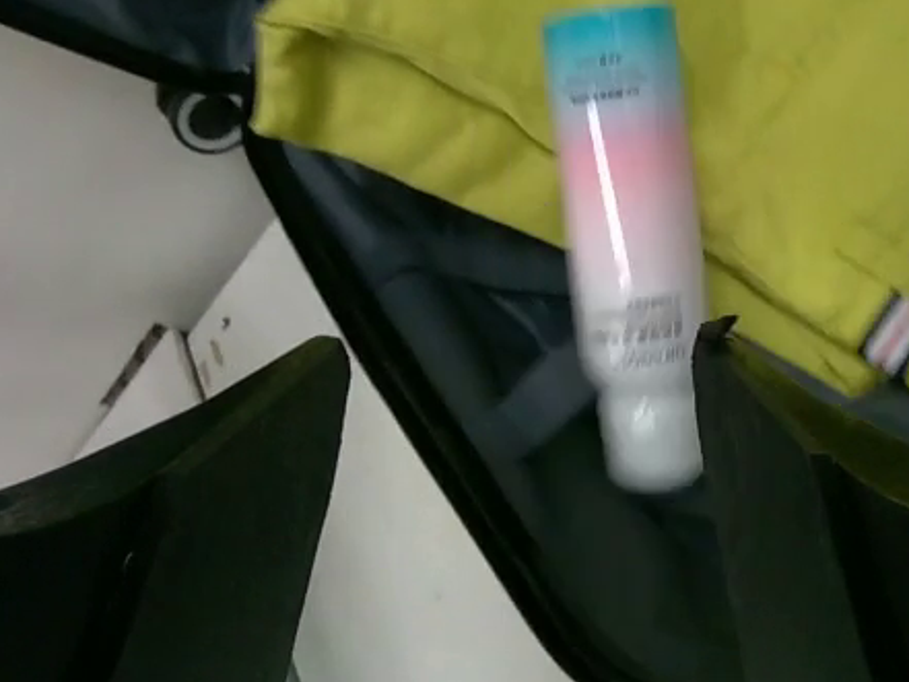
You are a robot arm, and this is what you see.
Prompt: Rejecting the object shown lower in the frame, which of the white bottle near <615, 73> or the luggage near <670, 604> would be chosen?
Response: the white bottle

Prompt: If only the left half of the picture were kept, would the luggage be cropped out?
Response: yes

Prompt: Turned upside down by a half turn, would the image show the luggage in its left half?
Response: yes

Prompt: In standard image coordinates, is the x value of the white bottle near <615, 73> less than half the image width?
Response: no

